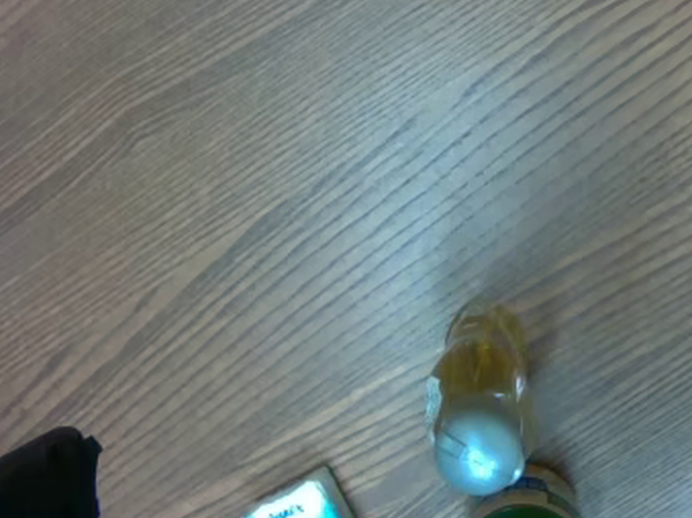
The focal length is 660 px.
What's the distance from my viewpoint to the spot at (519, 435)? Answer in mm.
The camera is 230 millimetres from the spot at (519, 435).
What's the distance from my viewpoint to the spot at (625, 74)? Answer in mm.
The camera is 357 millimetres from the spot at (625, 74).
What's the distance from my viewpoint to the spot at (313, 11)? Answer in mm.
The camera is 397 millimetres from the spot at (313, 11).
